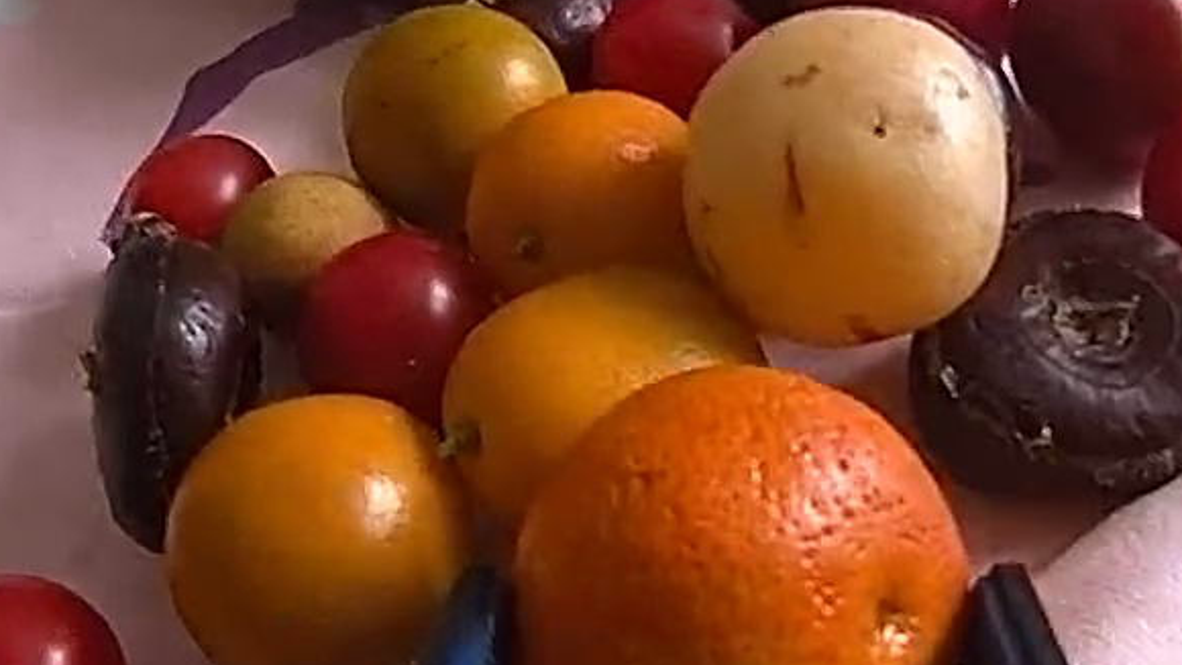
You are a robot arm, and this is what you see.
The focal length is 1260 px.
If you cut the photo in half but wanted to keep the pale yellow round fruit located at x=842, y=178, which half would you throw away, right or left?
(1) left
(2) right
1
Which of the large orange located at x=744, y=594 or the pale yellow round fruit located at x=842, y=178 would a wiper moving downward from the image's top border reach sooner?
(1) the pale yellow round fruit
(2) the large orange
1
